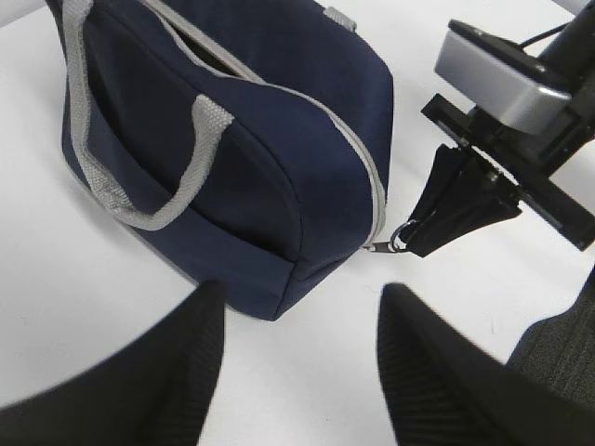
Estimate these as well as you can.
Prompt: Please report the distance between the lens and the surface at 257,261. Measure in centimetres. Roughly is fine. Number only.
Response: 29

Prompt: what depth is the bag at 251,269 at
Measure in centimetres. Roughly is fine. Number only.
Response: 31

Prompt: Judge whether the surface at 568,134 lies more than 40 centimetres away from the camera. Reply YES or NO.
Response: NO.

